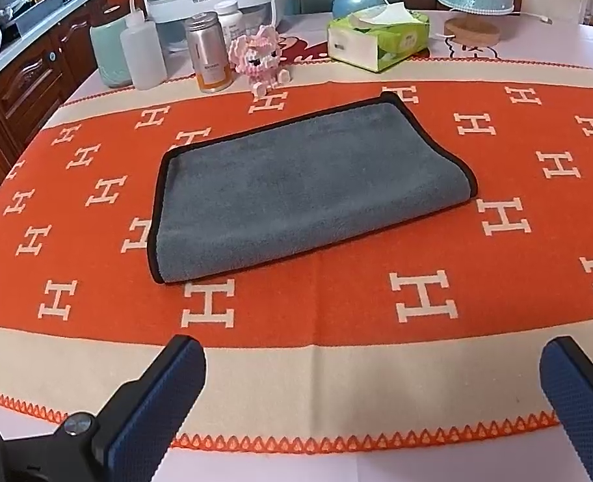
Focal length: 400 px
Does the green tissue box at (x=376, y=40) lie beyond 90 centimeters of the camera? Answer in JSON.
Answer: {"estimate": false}
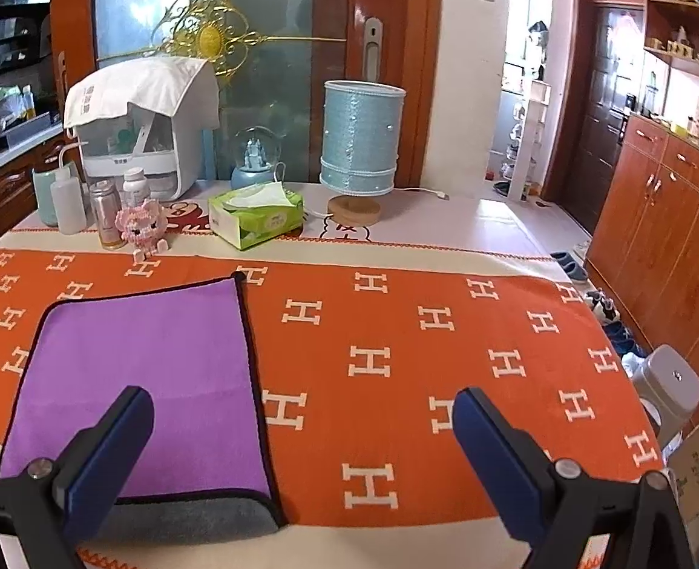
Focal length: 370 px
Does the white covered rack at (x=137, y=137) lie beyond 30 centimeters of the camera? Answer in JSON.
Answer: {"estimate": true}
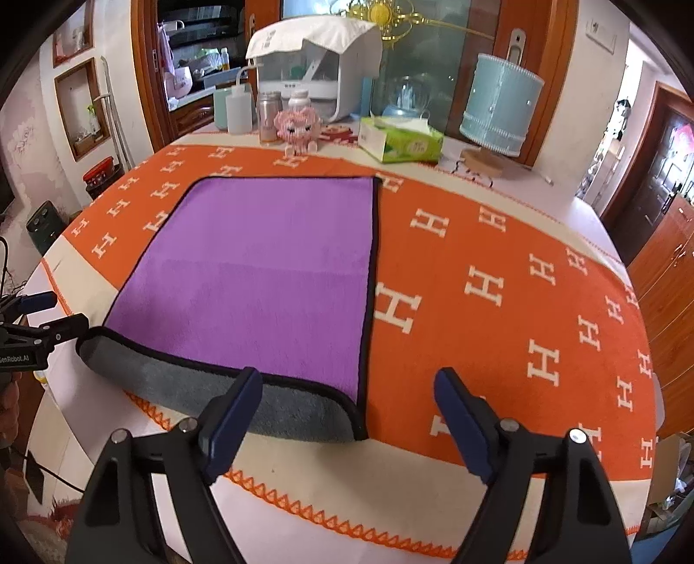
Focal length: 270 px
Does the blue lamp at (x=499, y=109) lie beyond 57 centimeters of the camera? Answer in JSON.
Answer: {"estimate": false}
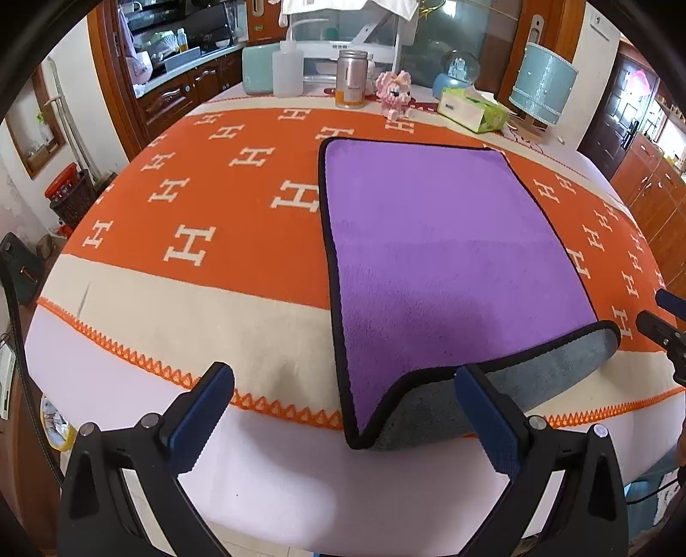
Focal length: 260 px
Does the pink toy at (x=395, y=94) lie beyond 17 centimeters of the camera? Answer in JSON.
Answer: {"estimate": true}
